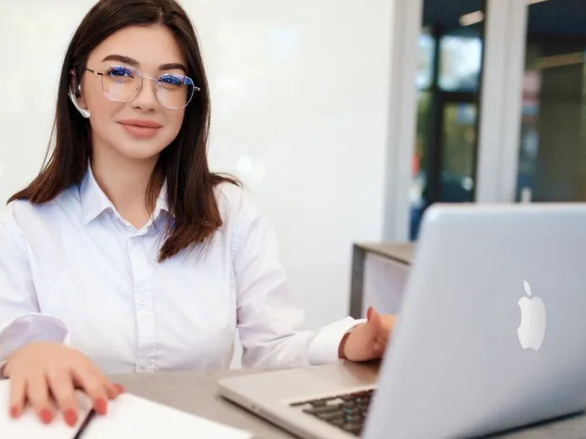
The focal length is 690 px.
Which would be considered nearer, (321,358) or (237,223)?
(321,358)

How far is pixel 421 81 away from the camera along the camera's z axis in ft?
12.4

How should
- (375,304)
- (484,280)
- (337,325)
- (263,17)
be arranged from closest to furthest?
1. (484,280)
2. (337,325)
3. (375,304)
4. (263,17)

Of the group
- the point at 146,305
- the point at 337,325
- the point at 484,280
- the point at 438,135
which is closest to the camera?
the point at 484,280

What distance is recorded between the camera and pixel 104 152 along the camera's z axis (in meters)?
1.49

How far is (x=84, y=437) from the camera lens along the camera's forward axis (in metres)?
0.73

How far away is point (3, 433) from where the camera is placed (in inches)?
29.0

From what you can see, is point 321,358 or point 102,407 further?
point 321,358

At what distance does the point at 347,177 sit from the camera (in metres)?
3.53

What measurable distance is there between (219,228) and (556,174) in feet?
12.5

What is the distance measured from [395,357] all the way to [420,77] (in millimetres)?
3312

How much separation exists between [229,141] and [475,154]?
4.76 ft

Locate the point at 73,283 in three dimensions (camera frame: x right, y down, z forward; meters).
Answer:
(-0.45, 0.13, 1.41)

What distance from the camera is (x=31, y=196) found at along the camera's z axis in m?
1.44

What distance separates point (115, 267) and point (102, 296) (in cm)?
7

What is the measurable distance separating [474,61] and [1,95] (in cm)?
248

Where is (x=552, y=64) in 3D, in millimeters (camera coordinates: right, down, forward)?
(1775, -1065, 4827)

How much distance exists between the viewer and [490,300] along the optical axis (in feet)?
2.29

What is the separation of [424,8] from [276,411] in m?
3.27

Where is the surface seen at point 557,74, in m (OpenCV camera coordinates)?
(1.90, -1.04, 5.06)

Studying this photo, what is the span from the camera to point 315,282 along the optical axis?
3513 mm

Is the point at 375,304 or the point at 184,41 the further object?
the point at 375,304

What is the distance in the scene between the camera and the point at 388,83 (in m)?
3.56
